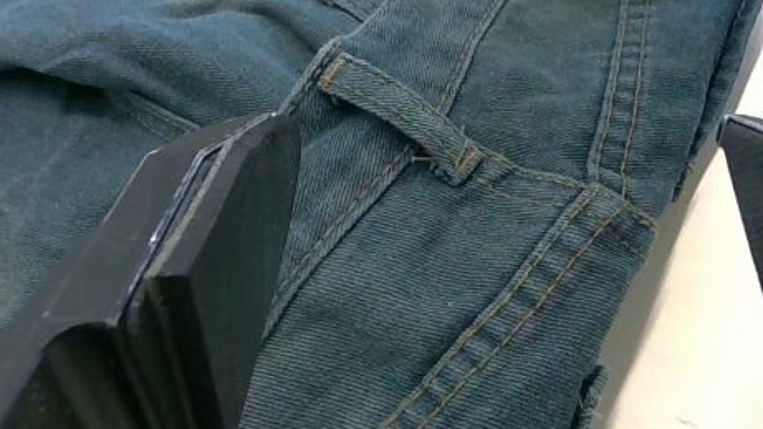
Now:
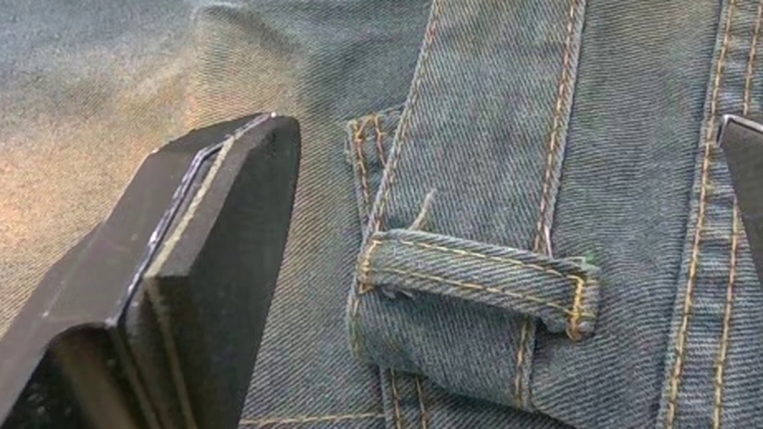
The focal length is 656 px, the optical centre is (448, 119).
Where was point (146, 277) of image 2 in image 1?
on the gripper
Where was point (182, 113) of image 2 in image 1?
hidden
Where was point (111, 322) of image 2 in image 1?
on the gripper
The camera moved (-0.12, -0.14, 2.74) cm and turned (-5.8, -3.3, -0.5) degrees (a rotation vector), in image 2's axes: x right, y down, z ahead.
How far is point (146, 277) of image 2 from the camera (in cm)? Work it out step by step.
Same point in image 1: it moves with the camera, so can't triangulate
Depth ≈ 5.8 cm
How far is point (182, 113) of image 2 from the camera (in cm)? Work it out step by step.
Same point in image 1: hidden, so can't triangulate
Depth ≈ 17.5 cm
